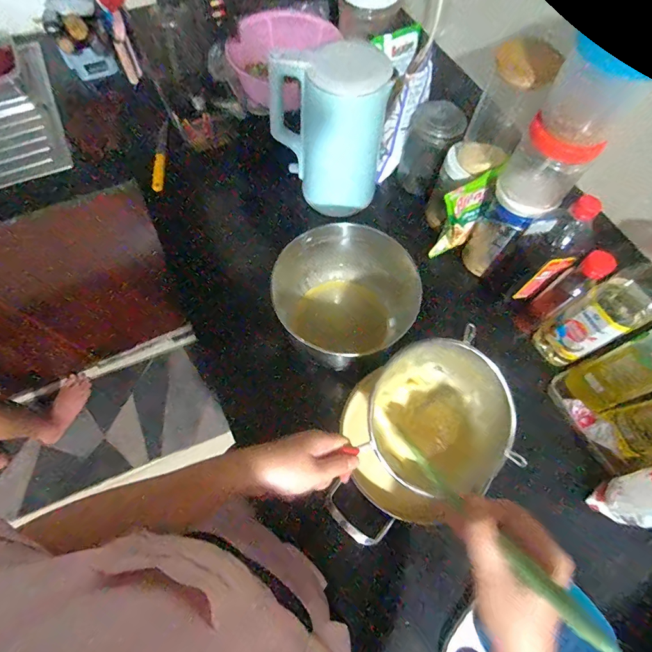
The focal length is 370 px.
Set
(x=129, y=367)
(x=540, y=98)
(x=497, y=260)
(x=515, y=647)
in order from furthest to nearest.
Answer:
(x=129, y=367) > (x=497, y=260) > (x=540, y=98) > (x=515, y=647)

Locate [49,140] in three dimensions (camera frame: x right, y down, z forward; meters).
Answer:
(-0.655, -0.439, 0.879)

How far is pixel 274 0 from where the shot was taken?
2.349ft

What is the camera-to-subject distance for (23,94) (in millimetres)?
889

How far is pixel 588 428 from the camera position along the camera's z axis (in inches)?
22.44

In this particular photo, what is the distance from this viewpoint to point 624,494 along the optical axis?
50.5 cm

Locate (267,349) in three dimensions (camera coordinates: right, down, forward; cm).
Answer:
(-11.6, 4.6, 73.2)

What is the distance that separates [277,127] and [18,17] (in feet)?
3.057

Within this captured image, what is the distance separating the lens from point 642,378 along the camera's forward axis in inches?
20.37

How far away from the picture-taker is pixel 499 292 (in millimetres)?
672

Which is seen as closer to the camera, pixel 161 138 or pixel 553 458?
pixel 553 458

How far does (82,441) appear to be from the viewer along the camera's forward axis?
137.8 cm

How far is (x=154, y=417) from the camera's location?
1.518 metres

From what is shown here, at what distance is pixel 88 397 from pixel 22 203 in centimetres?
81.3

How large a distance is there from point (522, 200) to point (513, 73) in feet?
0.543

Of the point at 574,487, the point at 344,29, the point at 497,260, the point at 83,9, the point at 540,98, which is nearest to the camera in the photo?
the point at 540,98

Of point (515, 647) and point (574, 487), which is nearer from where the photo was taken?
point (515, 647)

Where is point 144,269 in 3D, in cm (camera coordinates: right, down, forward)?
(-51.3, -15.8, 104.9)

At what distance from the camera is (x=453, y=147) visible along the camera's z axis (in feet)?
2.142

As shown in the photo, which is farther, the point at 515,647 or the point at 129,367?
the point at 129,367

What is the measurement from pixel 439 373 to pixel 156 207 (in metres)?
0.721

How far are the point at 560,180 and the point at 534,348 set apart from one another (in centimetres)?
26.9
